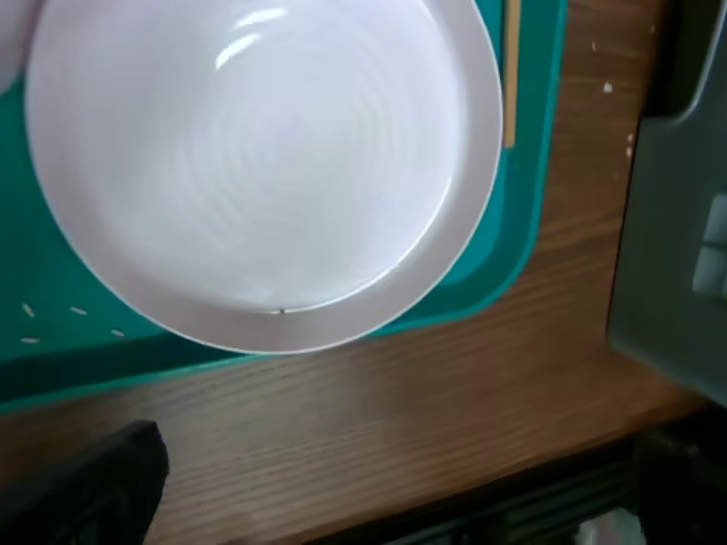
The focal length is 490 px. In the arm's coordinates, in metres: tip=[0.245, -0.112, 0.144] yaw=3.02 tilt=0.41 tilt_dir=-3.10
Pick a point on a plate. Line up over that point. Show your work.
Plate: pixel (264, 168)
Going straight down, the gripper lands at: (266, 230)
Offset right in the picture ≈ 0.001 m
Offset up in the picture ≈ 0.027 m
Picture right, in the arm's axes = (cos(yaw), sin(yaw)) = (cos(3.02), sin(3.02)) = (-0.993, 0.121)
Picture up, in the arm's axes = (-sin(yaw), cos(yaw)) = (-0.121, -0.993)
Move = offset right × picture right + offset up × picture up = 0.001 × (-0.993, 0.121) + 0.027 × (-0.121, -0.993) = (-0.004, -0.027) m
New position = tip + move = (0.245, -0.112) + (-0.004, -0.027) = (0.241, -0.139) m
Distance to move = √((-0.004)² + (-0.027)²) = 0.027 m
Lined up to begin with (within 0.02 m)? 0.027 ≥ 0.02, so no
